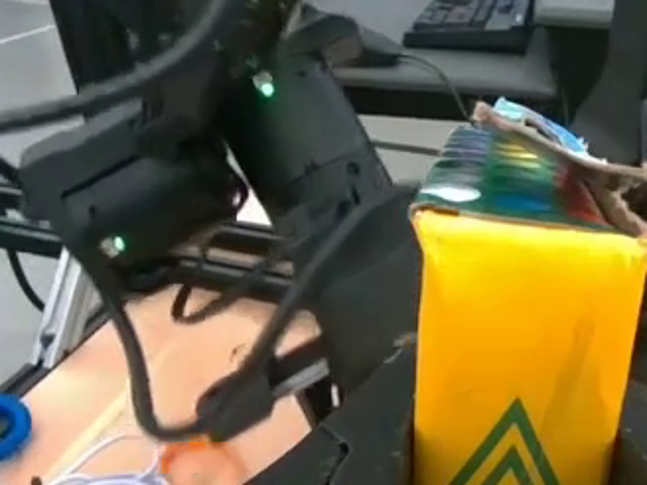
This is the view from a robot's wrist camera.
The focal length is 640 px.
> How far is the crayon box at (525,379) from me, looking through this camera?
approximately 67 mm
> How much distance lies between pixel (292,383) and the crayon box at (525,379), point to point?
approximately 210 mm
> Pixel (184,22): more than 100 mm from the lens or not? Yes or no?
yes
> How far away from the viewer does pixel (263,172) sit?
approximately 272 mm
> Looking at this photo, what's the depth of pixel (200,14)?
approximately 231 mm
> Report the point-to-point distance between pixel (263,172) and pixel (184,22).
approximately 64 mm
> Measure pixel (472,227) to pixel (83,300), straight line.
approximately 451 mm
